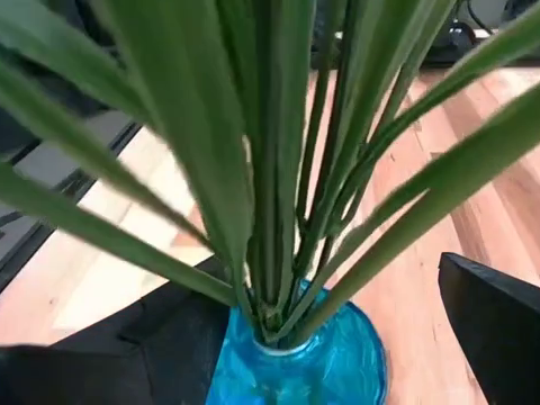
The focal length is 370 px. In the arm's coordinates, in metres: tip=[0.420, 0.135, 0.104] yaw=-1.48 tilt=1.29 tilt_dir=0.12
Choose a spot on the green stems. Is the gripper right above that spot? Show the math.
Green stems: pixel (278, 170)
Spot straight below the gripper: (344, 313)
Gap right in the picture ≈ -0.012 m
Gap up in the picture ≈ -0.021 m, after correcting for the viewing angle (in raw pixels, the point is above the landing spot)
Picture right, in the arm's axes = (cos(yaw), sin(yaw)) = (cos(-1.48), sin(-1.48)) = (0.091, -0.996)
Picture up, in the arm's axes = (-sin(yaw), cos(yaw)) = (0.996, 0.091)
Move = gap right * picture right + gap up * picture up = -0.012 * (0.091, -0.996) + (-0.021) * (0.996, 0.091) = (-0.022, 0.010) m
New position = tip + move = (0.420, 0.135) + (-0.022, 0.010) = (0.398, 0.145) m
Distance to move = sqrt((-0.022)^2 + 0.010^2) = 0.024 m
Lined up (within 0.02 m)? 0.024 >= 0.02, so no
